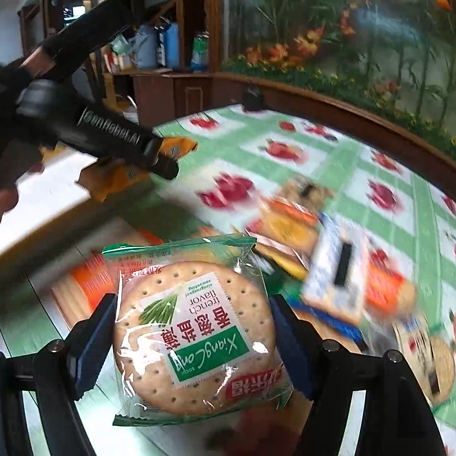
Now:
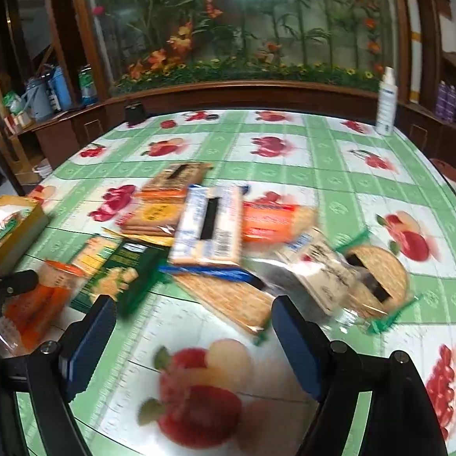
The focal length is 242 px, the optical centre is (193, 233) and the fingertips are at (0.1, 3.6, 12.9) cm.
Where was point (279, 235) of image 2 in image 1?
[388, 302]
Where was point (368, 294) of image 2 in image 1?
[428, 384]
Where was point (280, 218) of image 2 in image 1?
[390, 285]
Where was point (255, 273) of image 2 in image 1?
[366, 337]
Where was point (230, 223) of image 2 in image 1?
[360, 278]
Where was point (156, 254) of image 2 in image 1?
[278, 278]
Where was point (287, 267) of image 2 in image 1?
[396, 344]
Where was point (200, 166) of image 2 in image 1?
[325, 193]
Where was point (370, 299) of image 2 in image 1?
[427, 389]
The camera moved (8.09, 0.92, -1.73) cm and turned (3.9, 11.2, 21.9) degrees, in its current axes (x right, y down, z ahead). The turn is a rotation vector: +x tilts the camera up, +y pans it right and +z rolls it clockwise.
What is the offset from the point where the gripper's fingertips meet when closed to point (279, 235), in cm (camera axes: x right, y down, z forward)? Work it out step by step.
Match in image 1: (388, 302)
Lens distortion: too large to triangulate
Estimated depth: about 21.1 cm
Right of the camera: about 7.8 cm
Down from the camera: about 0.2 cm
Offset = (right, down, depth) - fingertips = (7.8, 0.2, 21.1) - (0.1, 3.6, 12.9) = (7.7, -3.4, 8.2) cm
Between the fingers? no
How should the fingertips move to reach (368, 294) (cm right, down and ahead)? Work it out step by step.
Match in image 1: (428, 384)
Lens distortion: too large to triangulate
Estimated depth: about 15.5 cm
Right of the camera: about 14.3 cm
Down from the camera: about 5.0 cm
Offset = (right, down, depth) - fingertips = (14.3, 5.0, 15.5) - (0.1, 3.6, 12.9) = (14.2, 1.4, 2.6) cm
Between the fingers? no
